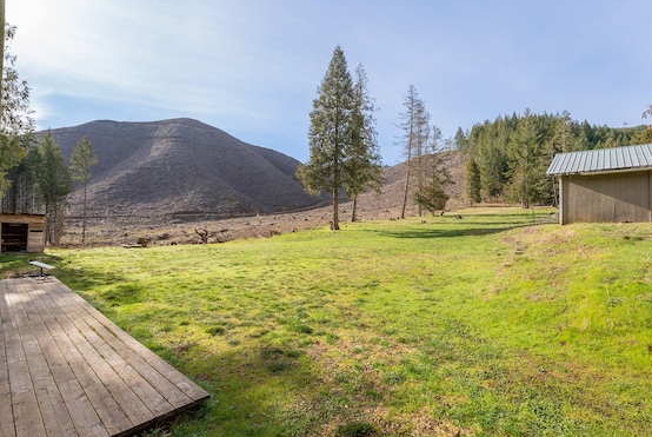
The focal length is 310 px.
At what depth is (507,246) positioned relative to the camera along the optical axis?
14382 mm

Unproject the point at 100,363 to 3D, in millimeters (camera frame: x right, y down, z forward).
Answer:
(-2941, 1902, 4161)

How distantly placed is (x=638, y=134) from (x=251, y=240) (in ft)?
201

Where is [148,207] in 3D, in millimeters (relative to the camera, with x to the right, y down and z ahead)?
(-33539, -1905, 61154)

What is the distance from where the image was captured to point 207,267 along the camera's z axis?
12658mm

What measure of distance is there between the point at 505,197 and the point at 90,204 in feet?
249

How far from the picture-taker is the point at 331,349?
5242 mm

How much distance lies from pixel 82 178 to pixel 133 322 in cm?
4524

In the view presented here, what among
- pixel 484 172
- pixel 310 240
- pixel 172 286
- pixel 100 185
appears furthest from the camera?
pixel 100 185

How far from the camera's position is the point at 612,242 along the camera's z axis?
8.85m

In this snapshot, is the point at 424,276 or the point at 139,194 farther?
the point at 139,194

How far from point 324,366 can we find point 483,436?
228 cm

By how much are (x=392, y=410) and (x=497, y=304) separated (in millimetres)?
4523

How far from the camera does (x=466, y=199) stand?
184 ft

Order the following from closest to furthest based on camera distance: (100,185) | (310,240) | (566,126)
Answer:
(310,240) → (566,126) → (100,185)

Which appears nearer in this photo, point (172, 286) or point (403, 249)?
point (172, 286)

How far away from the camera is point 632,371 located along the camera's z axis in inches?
159

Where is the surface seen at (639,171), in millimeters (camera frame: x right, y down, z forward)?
(14283, -2132, 13717)

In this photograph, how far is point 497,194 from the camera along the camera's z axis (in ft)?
193

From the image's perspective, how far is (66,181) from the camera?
4092cm

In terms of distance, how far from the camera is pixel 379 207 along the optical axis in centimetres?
6140

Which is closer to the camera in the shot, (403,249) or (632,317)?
(632,317)

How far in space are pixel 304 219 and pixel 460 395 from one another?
4136 cm
